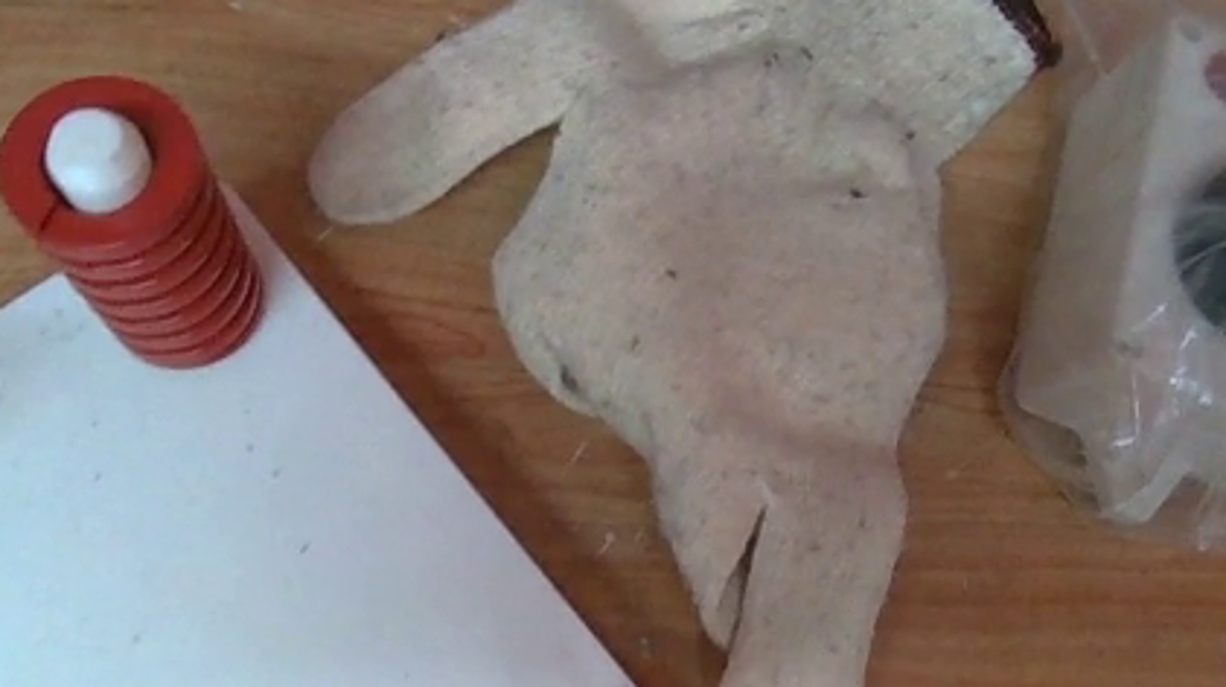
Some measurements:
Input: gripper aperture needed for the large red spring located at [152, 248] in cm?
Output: 2.8
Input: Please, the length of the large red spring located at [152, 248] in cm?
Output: 5.7
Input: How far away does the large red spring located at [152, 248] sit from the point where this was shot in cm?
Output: 17.4
